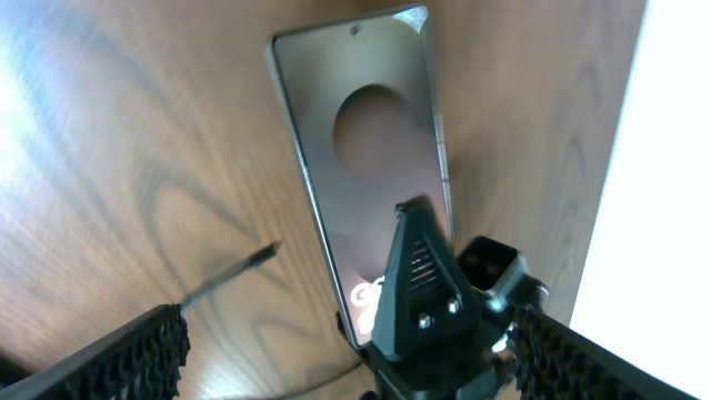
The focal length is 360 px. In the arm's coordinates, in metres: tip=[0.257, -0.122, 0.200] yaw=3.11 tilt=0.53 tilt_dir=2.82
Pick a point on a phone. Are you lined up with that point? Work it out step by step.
Phone: at (351, 66)
Where the gripper would land: (205, 97)
Gap right in the picture ≈ 0.046 m
Gap up in the picture ≈ 0.043 m
Picture right, in the arm's axes = (cos(yaw), sin(yaw)) = (cos(3.11), sin(3.11)) = (-1.000, 0.032)
Picture up, in the arm's axes = (-sin(yaw), cos(yaw)) = (-0.032, -1.000)
Move = gap right × picture right + gap up × picture up = 0.046 × (-1.000, 0.032) + 0.043 × (-0.032, -1.000) = (-0.047, -0.042) m
Target = tip + move = (0.257, -0.122) + (-0.047, -0.042) = (0.210, -0.164) m
Distance to move = √((-0.047)² + (-0.042)²) = 0.063 m
Lined up (within 0.02 m)? 0.063 ≥ 0.02, so no
